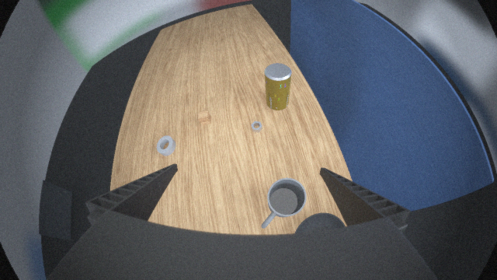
Question: which is deeper the mug at pixel (285, 199) or the block at pixel (204, 118)
Answer: block

Question: Which is nearer in depth, the surface at (286, 206) or the nut at pixel (255, 124)?
Answer: surface at (286, 206)

Question: Range to the surface at (77, 171)? Use mm. Just the number.
Answer: 1456

Question: What distance separates the can at pixel (277, 86) from the camera? Use mm. Just the number.
Answer: 374

Question: Of the surface at (216, 209) and the surface at (96, 127), is the latter farther from the camera? Reply YES or NO.
Answer: YES

Question: I need to know: is the surface at (188, 50) nearer the camera than the surface at (224, 151) is? Reply YES or NO.
Answer: NO

Question: How far away from the viewer does the surface at (434, 120) sit? Use mm. Just the number.
Answer: 263

